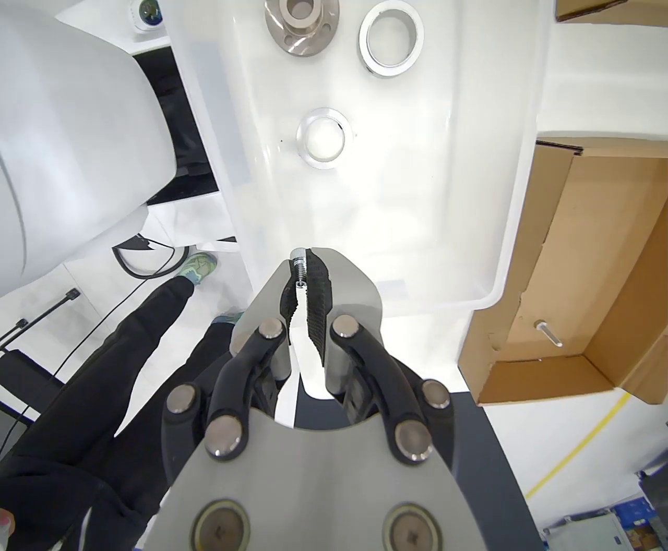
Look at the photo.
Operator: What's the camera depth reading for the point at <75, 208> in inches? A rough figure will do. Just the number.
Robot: 8
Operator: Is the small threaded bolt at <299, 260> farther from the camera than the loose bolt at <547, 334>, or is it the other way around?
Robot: loose bolt
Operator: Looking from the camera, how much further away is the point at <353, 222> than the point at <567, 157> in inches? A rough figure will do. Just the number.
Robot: 4
